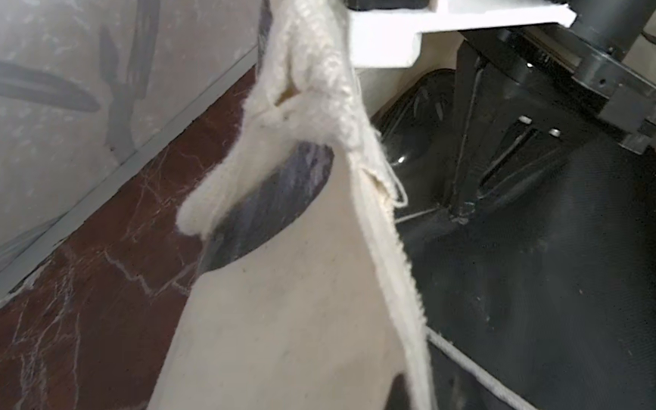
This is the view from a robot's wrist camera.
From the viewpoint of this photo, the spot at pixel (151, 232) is 43.4 centimeters away.
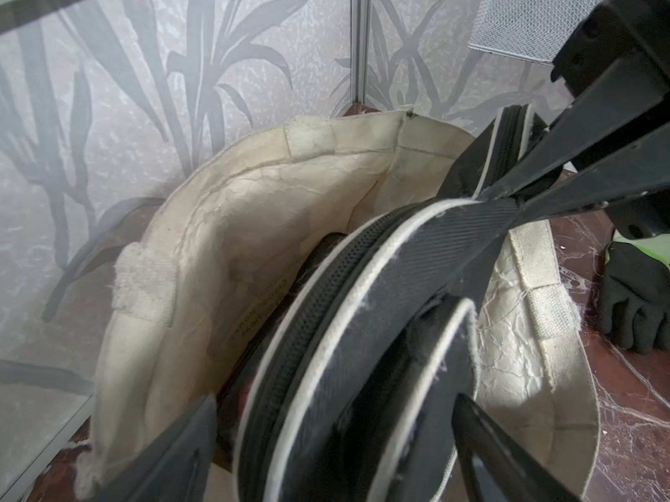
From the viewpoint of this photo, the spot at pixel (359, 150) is 25.9 centimeters away.
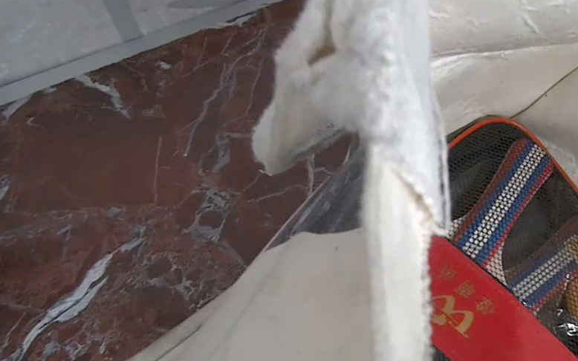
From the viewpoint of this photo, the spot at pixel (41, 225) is 43.6 centimeters away.
